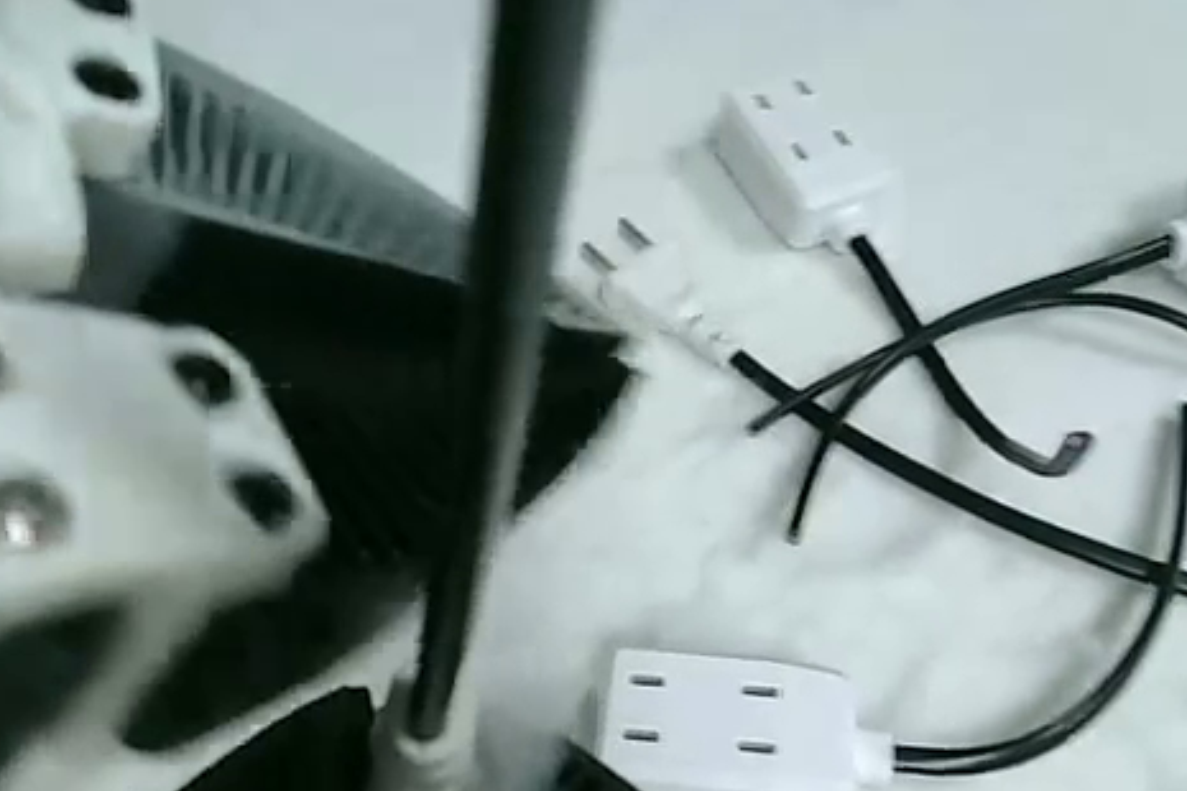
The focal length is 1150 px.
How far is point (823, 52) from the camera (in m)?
0.344
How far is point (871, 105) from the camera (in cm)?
33.1
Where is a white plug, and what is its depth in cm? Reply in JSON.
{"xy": [695, 725], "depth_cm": 23.5}
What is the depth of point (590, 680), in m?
0.248
